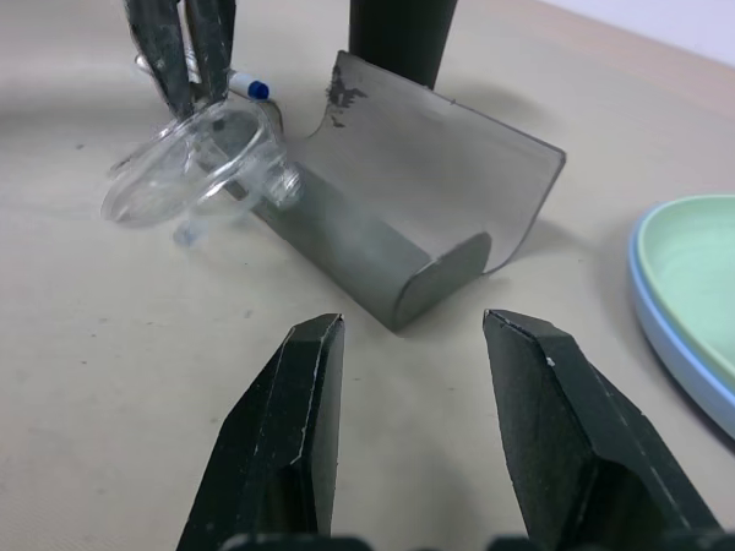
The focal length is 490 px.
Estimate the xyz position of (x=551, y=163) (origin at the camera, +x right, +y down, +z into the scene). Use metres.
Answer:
(0.075, -0.046, 0.199)

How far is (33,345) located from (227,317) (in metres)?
0.062

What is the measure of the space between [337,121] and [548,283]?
15.0cm

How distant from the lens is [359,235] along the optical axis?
0.177m

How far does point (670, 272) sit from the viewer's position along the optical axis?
0.722 ft

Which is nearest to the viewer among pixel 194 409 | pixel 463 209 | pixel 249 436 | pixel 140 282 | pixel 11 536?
pixel 249 436

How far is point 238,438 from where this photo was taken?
63 mm

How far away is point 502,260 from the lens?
214mm

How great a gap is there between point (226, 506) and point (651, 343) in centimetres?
18.7

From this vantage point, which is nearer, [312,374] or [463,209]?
[312,374]

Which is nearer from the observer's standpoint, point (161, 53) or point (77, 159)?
point (161, 53)

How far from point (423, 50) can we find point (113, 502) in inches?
10.99

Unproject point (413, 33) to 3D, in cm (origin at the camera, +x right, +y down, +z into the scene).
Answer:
(2.7, -14.2, 28.5)

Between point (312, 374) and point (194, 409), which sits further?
point (194, 409)

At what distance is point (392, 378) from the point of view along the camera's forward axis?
16.3 cm

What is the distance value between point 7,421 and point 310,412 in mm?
118

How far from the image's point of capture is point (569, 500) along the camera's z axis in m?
0.064

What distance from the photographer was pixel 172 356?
159mm

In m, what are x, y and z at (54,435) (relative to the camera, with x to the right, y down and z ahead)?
(-0.088, 0.045, 0.132)

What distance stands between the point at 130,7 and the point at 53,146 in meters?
0.133

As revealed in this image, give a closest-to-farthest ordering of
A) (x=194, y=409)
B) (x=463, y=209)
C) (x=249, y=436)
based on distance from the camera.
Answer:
(x=249, y=436), (x=194, y=409), (x=463, y=209)

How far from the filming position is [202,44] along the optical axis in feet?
0.517

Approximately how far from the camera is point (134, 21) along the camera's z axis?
149mm
